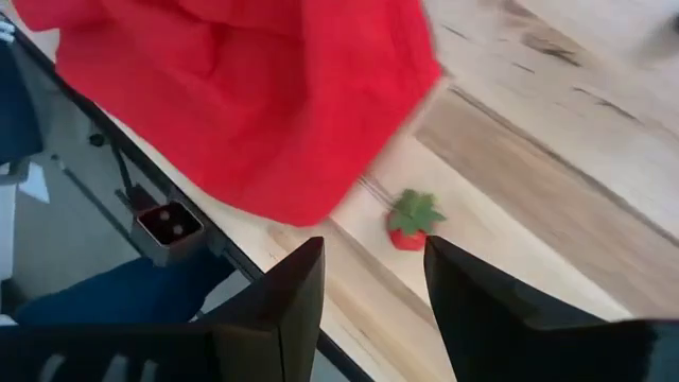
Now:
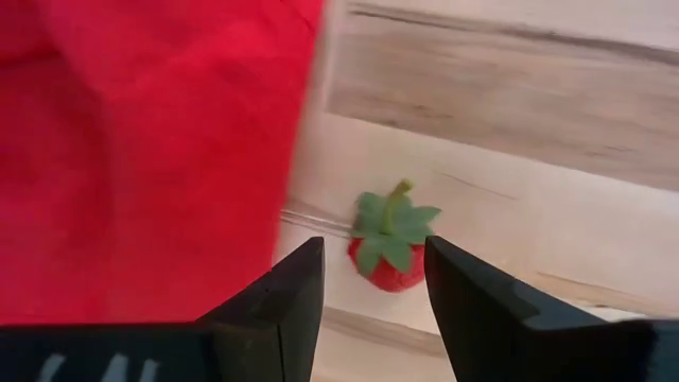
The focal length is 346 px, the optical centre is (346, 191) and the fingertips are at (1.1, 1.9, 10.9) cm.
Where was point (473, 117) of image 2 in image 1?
[493, 178]
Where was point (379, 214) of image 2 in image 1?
[409, 203]
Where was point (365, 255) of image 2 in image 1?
[393, 222]
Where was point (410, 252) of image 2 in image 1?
[417, 232]
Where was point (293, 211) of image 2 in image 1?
[365, 179]
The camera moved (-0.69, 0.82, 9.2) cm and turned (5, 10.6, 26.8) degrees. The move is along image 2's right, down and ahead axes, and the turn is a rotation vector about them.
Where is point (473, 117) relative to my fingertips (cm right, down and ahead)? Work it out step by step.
Match in image 1: (493, 178)
Lens distortion: small
With the camera's turn undone = (493, 178) rotated by (-5, -10.6, -26.8) degrees = (410, 160)
Shift in x = 410 − 473 = -63 px
Pixels from centre = 410 − 346 = 64 px
Depth = (focal length × move right − pixels from centre × move ahead) / shift = (346 × (-0.69) − 64 × 9.2) / (-63) = (-238.74 − 588.8) / (-63) = -827.54 / (-63) = 13.1 cm
Right of the camera = (x − centre x) × depth / focal length = (473 − 346) × 13.1 / 346 = 4.8 cm
Down from the camera = (y − centre y) × depth / focal length = (117 − 191) × 13.1 / 346 = -2.8 cm
From the fingertips = (right, down, depth) − fingertips = (4.8, -2.8, 13.1) − (1.1, 1.9, 10.9) = (3.7, -4.7, 2.2) cm
If I closed now, would that point be between the fingertips? no
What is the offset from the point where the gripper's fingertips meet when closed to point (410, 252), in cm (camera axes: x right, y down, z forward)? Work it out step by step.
Match in image 1: (417, 232)
Lens distortion: small
With the camera's turn undone = (417, 232) rotated by (-5, -10.6, -26.8) degrees = (372, 239)
Shift in x = 372 − 410 = -38 px
Pixels from centre = 372 − 346 = 26 px
Depth = (focal length × move right − pixels from centre × move ahead) / shift = (346 × (-0.69) − 26 × 9.2) / (-38) = (-238.74 − 239.2) / (-38) = -477.94 / (-38) = 12.6 cm
Right of the camera = (x − centre x) × depth / focal length = (410 − 346) × 12.6 / 346 = 2.3 cm
Down from the camera = (y − centre y) × depth / focal length = (252 − 191) × 12.6 / 346 = 2.2 cm
From the fingertips = (right, down, depth) − fingertips = (2.3, 2.2, 12.6) − (1.1, 1.9, 10.9) = (1.2, 0.3, 1.7) cm
If I closed now, would that point be between the fingertips? maybe
